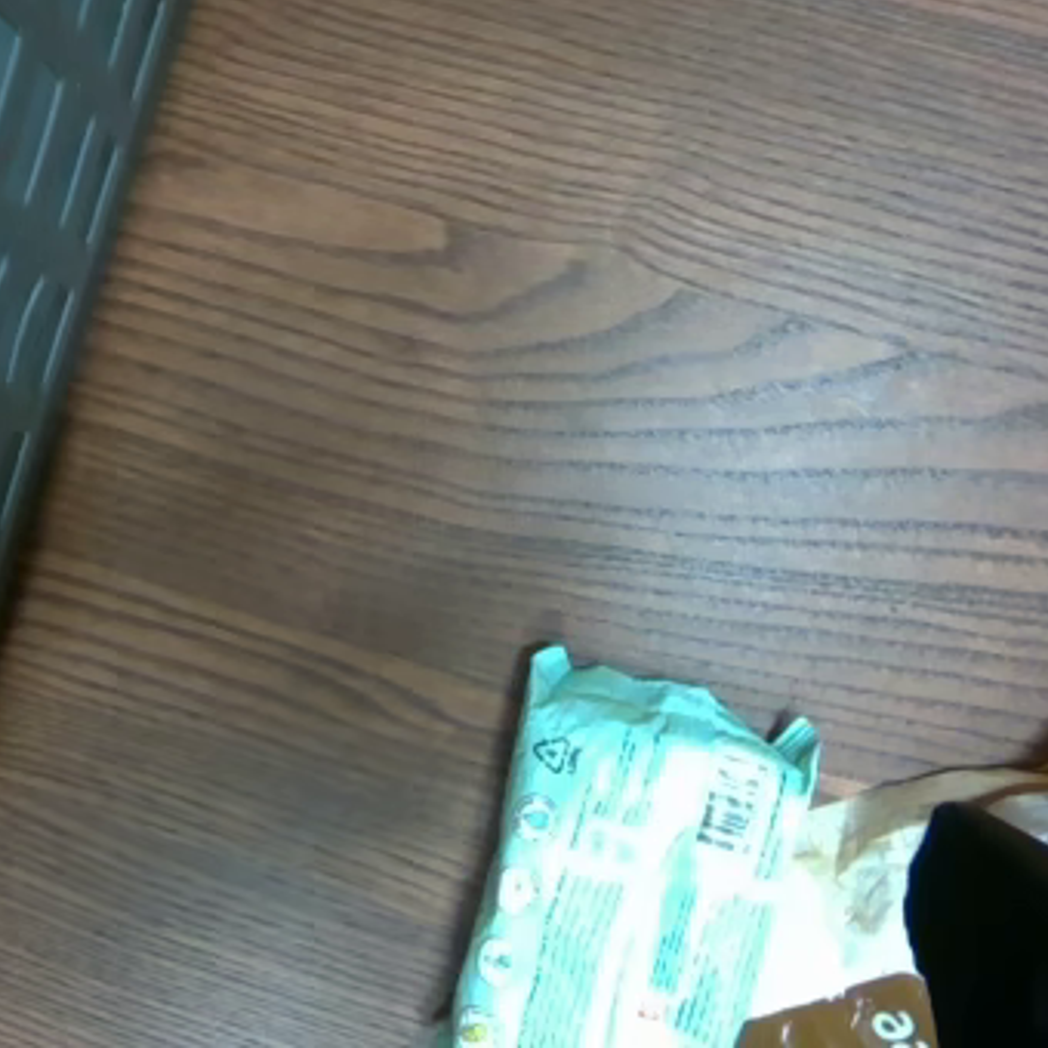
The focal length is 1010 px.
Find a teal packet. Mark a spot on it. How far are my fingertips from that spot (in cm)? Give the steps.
Where the fingertips would meet: at (406, 849), depth ≈ 9.5 cm
Teal packet: at (655, 806), depth ≈ 25.7 cm
Ahead = object depth - fingertip depth = 25.7 - 9.5 = 16.2 cm
Right of the fingertips ≈ 6.2 cm
Down from the fingertips ≈ 4.6 cm
Straight-line distance = sqrt(ahead^2 + right^2 + down^2) = sqrt(16.2^2 + 6.2^2 + 4.6^2) = 17.9 cm
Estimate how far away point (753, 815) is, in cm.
25.5
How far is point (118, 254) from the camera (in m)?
0.288
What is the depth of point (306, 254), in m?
0.284
